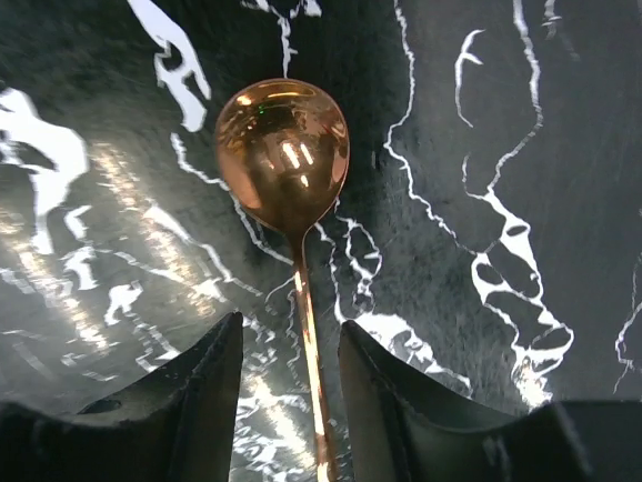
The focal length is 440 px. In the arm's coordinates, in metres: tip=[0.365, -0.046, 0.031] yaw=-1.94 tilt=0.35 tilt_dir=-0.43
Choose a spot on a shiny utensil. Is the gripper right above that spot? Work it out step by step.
Shiny utensil: pixel (280, 130)
Spot straight below the gripper: (284, 290)
Error right in the picture ≈ 0.000 m
Error up in the picture ≈ 0.064 m
Picture right, in the arm's axes = (cos(yaw), sin(yaw)) = (cos(-1.94), sin(-1.94)) = (-0.361, -0.933)
Picture up, in the arm's axes = (-sin(yaw), cos(yaw)) = (0.933, -0.361)
Move = error right × picture right + error up × picture up = 0.000 × (-0.361, -0.933) + 0.064 × (0.933, -0.361) = (0.060, -0.023) m
Goal = tip + move = (0.365, -0.046) + (0.060, -0.023) = (0.425, -0.069) m
Length of the move = √(0.060² + (-0.023)²) = 0.064 m
Lined up (within 0.02 m)? 0.064 ≥ 0.02, so no
